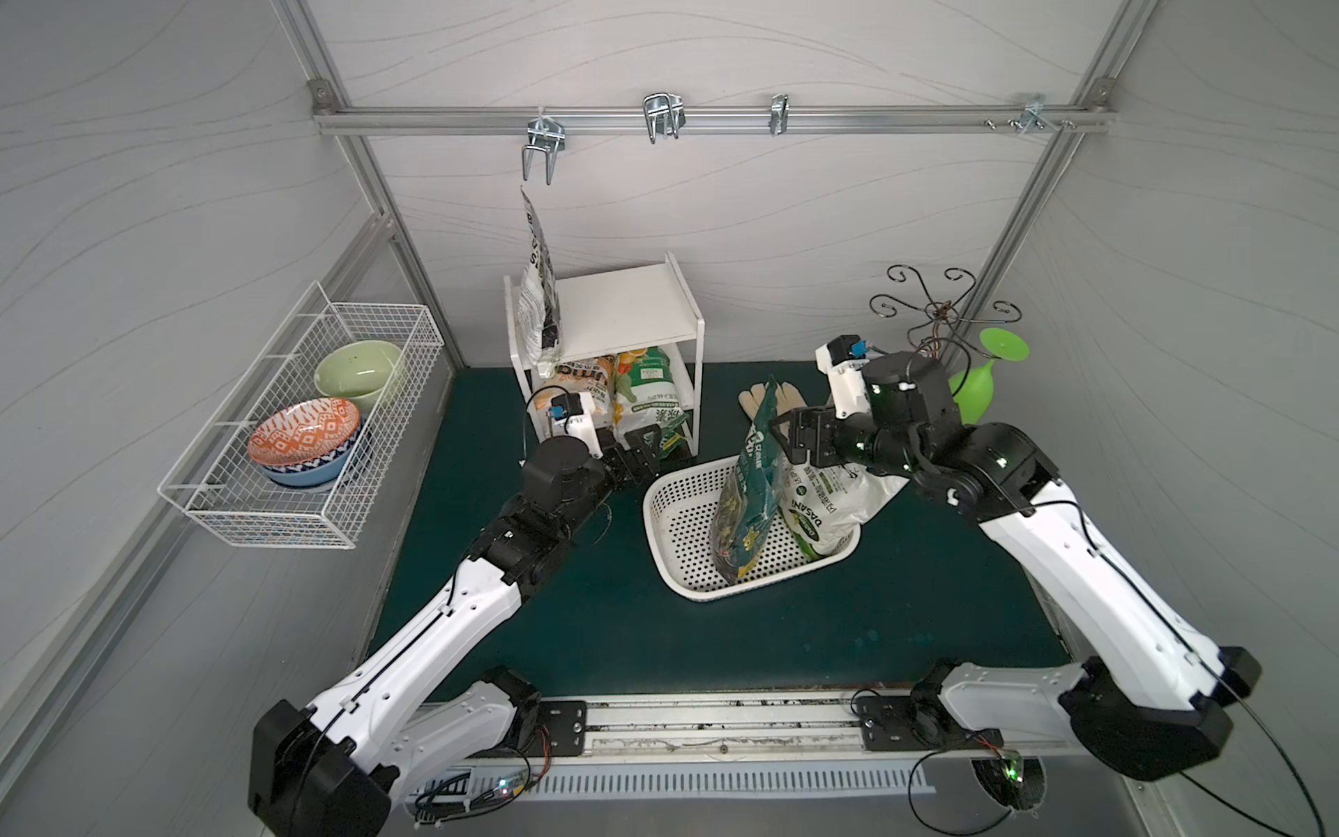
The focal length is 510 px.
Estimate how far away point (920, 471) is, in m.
0.46
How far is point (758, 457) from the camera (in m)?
0.72
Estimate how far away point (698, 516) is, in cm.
97.4
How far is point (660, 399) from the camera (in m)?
0.89
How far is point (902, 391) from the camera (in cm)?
45.9
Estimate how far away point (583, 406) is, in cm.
66.4
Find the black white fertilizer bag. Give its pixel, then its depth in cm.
(540, 329), 69.0 cm
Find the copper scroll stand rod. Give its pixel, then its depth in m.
(909, 296), 0.905 m
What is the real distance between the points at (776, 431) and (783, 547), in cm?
37.8
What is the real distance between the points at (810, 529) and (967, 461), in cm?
47.3
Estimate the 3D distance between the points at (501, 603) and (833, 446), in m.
0.39
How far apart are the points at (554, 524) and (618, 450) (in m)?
0.13
